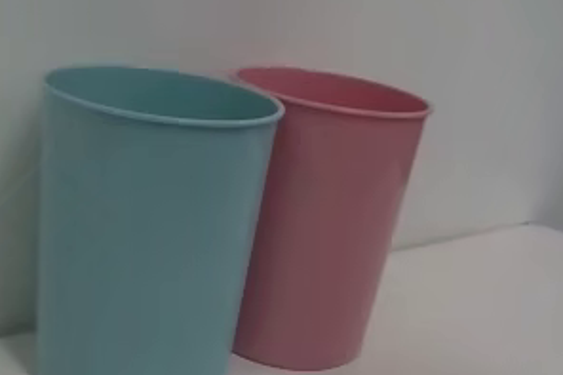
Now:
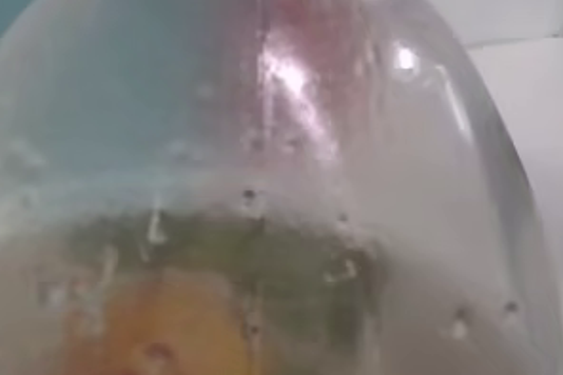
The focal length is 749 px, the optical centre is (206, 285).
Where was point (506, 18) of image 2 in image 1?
[484, 215]
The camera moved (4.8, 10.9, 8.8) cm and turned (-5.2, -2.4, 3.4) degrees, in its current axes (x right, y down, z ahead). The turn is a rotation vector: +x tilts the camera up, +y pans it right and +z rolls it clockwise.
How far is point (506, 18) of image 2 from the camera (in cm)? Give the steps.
In image 1: (484, 215)
Lens distortion: small
Without the rotation = (484, 215) rotated by (5.2, 2.4, -3.4) degrees = (518, 126)
Disparity in y = 126 - 18 = 108 px
Pixels from centre = 126 - 285 = -159 px
Depth = (focal length × move down - pixels from centre × move ahead) / disparity = (749 × 10.9 - (-159) × 8.8) / 108 = (8164.1 - (-1399.2)) / 108 = 9563.3 / 108 = 88.5 cm
